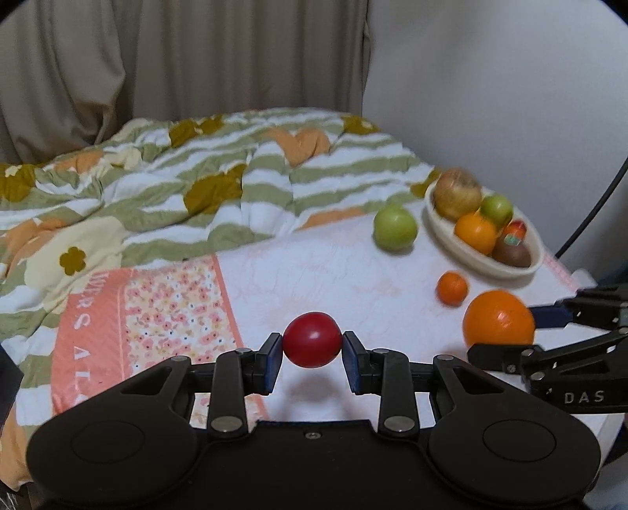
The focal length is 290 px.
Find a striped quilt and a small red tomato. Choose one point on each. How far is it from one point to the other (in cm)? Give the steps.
Striped quilt: pixel (164, 193), depth ≈ 65.2 cm
Small red tomato: pixel (313, 339), depth ≈ 14.6 cm
Difference in the image plane ≈ 44.3 cm
Depth difference = 65.2 − 14.6 = 50.6 cm
Straight-line distance = √(difference in the image plane² + depth difference²) = √(44.3² + 50.6²) = 67.3 cm
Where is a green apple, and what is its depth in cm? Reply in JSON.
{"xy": [395, 229], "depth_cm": 31.6}
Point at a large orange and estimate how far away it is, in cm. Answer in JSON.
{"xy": [495, 317], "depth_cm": 16.7}
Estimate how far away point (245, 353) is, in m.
0.112
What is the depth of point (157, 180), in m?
0.678
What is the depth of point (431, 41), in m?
0.776
